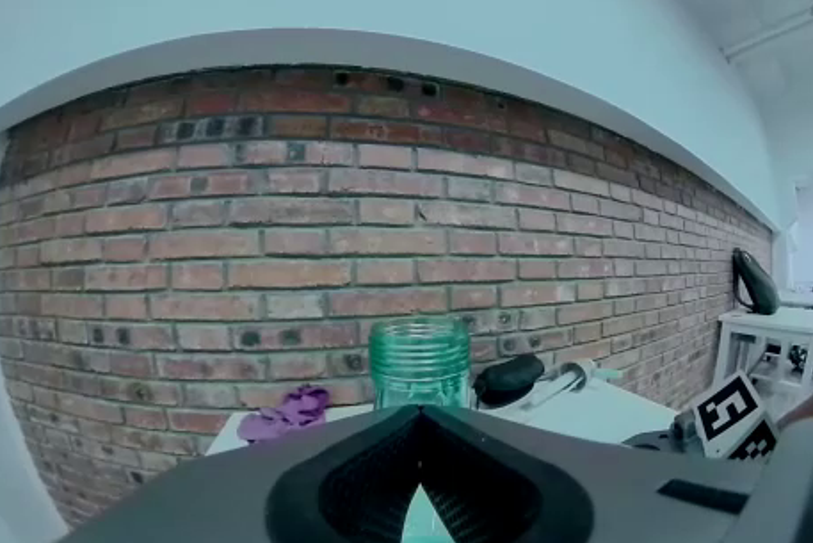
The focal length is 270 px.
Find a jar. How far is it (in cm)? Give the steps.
Location: (420, 356)
Endpoints: (370, 363), (468, 363)
Apparent size = 468 - 370 = 98 px
True size ~ 5.7 cm
Distance = focal length * true size / apparent size = 270 * 5.7 / 98 = 15.7 cm
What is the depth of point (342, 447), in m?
0.067
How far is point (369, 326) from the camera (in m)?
0.508
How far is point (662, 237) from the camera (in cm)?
77.9
